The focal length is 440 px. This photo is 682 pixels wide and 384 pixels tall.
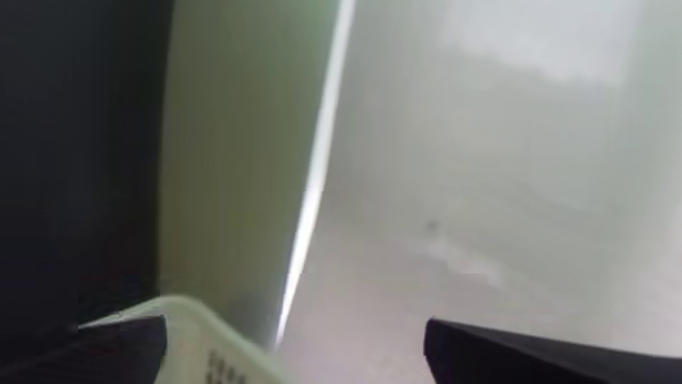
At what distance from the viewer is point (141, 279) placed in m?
1.278

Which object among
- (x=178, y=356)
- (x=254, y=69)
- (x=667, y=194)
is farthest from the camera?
(x=254, y=69)

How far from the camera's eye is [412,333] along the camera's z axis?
0.711m

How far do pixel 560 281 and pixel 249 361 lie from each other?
44.4 centimetres

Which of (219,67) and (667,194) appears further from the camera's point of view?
(219,67)

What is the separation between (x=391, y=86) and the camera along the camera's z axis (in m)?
0.679

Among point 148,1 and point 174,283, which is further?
point 174,283

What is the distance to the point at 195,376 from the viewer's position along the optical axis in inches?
25.02

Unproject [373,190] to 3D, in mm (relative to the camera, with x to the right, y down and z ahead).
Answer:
(54, -2, 729)

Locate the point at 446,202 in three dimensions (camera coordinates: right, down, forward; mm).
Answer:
(158, 14, 648)

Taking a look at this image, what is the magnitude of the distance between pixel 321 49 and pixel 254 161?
285 millimetres

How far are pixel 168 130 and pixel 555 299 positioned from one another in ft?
3.314

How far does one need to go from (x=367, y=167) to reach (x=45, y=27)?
765 millimetres

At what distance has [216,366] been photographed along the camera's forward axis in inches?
23.93

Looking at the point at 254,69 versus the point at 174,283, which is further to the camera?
the point at 174,283

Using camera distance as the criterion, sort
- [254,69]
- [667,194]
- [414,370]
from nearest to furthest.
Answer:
[667,194]
[414,370]
[254,69]

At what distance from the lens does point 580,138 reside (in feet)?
1.674

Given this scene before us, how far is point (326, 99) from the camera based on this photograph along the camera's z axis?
77.1 cm

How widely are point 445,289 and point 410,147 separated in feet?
0.741

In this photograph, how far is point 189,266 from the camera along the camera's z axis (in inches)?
45.45

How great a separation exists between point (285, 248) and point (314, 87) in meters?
0.328

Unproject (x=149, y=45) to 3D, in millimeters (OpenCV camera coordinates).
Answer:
(-479, -382, 1012)

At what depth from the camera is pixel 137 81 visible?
3.375ft
